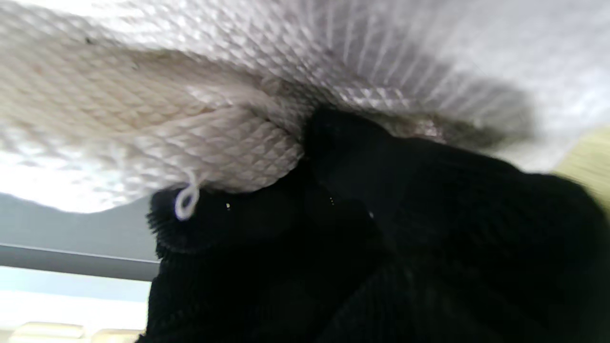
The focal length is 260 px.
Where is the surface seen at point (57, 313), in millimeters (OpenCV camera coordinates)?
(-313, 180, 320)

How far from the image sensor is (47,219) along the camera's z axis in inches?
13.79

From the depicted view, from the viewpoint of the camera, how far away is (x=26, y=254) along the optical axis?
1.119 ft

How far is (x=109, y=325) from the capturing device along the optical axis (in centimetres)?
33.3

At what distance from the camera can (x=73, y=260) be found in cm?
35.8

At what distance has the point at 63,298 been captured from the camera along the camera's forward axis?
13.02 inches

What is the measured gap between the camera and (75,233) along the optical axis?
0.358 m

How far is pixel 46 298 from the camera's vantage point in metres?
0.324

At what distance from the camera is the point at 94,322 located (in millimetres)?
328

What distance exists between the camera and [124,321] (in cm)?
34.3
